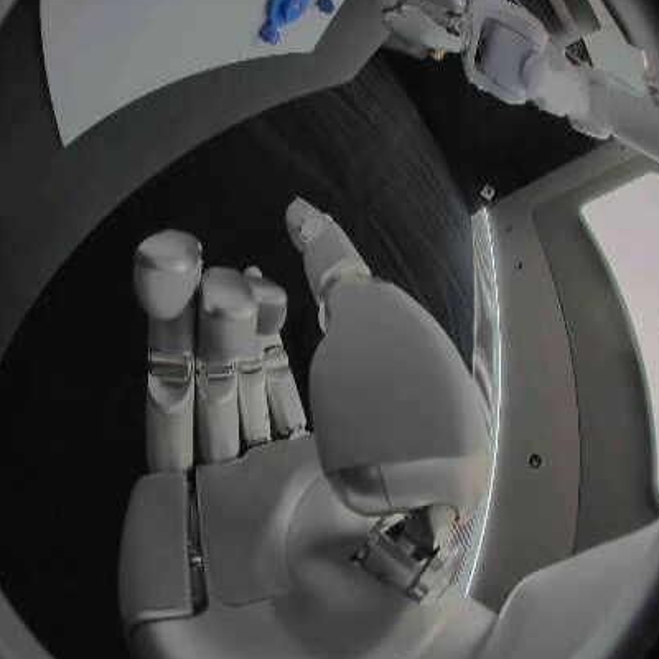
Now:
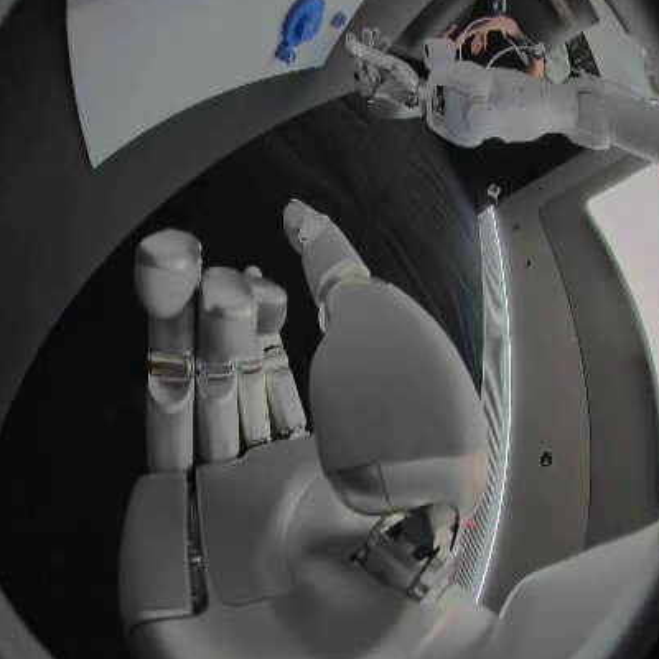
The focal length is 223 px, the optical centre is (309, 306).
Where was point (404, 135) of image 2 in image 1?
[398, 132]
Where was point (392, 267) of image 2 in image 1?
[386, 265]
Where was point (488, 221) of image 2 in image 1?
[481, 223]
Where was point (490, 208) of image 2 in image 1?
[483, 210]
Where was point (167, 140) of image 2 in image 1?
[143, 120]
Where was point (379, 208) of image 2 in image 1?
[371, 203]
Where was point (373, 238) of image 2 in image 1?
[363, 233]
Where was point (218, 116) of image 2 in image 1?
[198, 97]
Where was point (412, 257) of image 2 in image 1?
[404, 254]
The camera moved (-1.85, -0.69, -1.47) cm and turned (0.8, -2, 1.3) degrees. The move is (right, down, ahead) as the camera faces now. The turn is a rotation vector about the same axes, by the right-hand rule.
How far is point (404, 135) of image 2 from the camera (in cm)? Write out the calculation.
In image 1: (398, 132)
Lens distortion: too large to triangulate
Estimated depth ≈ 149.3 cm
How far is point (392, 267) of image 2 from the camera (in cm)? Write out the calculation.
In image 1: (386, 265)
Lens distortion: too large to triangulate
Estimated depth ≈ 101.6 cm
